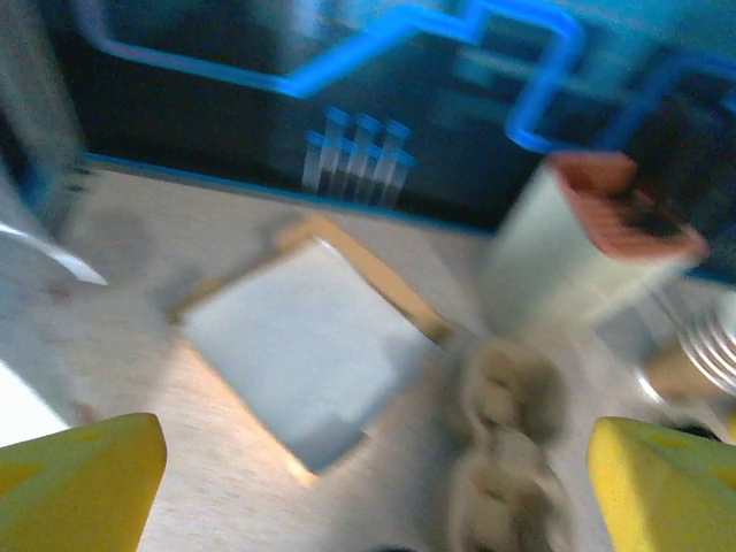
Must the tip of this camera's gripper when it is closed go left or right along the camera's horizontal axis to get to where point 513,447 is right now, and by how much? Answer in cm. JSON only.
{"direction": "right", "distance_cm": 12.6}

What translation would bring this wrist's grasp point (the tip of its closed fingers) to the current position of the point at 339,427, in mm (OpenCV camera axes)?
(-29, 115, 348)

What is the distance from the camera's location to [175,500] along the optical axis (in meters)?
0.383

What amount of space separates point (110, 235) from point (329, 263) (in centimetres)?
25.4

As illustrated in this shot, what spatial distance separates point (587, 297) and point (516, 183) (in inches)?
8.53

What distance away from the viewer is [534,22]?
436 mm

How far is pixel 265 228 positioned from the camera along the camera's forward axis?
1.866 ft

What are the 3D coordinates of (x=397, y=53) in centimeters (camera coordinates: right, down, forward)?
(3.1, -23.3, 46.7)

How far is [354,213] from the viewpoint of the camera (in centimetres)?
62.2

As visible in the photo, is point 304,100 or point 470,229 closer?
point 304,100

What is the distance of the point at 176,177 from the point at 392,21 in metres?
0.337

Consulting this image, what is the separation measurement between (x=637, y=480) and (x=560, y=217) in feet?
1.259

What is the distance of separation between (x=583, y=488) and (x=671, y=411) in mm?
192

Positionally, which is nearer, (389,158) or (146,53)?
(146,53)

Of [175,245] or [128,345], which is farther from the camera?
[175,245]

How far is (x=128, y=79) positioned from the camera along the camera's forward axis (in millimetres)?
503

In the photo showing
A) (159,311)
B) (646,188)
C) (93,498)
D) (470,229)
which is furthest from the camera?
(470,229)

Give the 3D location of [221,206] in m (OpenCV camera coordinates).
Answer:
(-0.188, -0.088, 0.574)

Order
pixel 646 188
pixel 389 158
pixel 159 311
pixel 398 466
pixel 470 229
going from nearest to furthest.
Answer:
pixel 646 188
pixel 398 466
pixel 159 311
pixel 389 158
pixel 470 229

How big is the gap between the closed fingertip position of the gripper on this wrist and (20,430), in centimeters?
24.4

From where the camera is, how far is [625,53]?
0.456 meters

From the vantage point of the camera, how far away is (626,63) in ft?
1.523

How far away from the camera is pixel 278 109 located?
52.5cm

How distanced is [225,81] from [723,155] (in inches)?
23.93

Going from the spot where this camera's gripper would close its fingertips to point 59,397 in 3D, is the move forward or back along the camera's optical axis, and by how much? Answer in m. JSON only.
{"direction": "forward", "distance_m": 0.190}

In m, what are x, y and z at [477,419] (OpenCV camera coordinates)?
(0.098, 0.128, 0.398)

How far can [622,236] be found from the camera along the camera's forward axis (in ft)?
1.316
